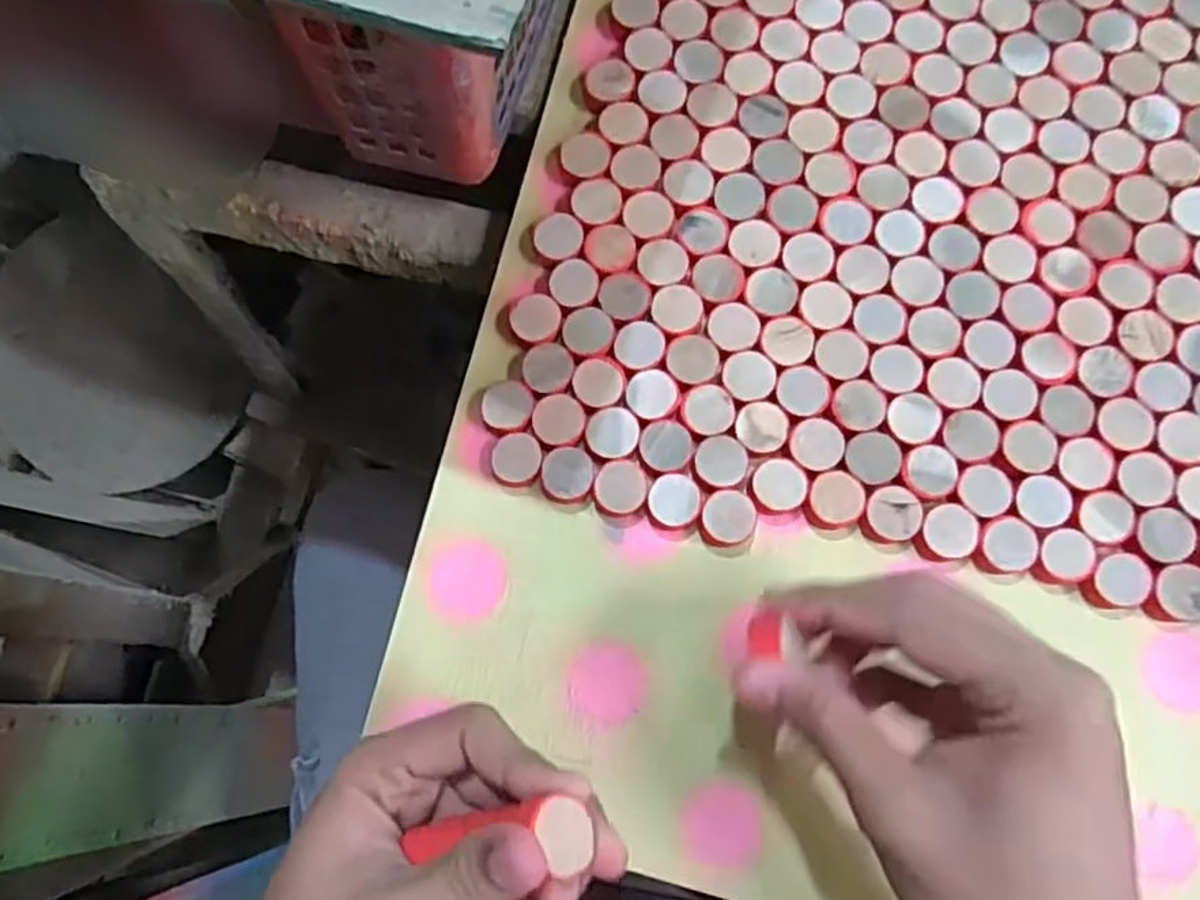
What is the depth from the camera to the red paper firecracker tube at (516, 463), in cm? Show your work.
Opposite edges: (515, 432), (515, 487)
Actual span across the view ≈ 2.3 cm
Span in pixels = 487 - 432 = 55 px
Focal length ≈ 790 px
Depth = focal length * actual span / span in pixels = 790 * 2.3 / 55 = 33.0 cm
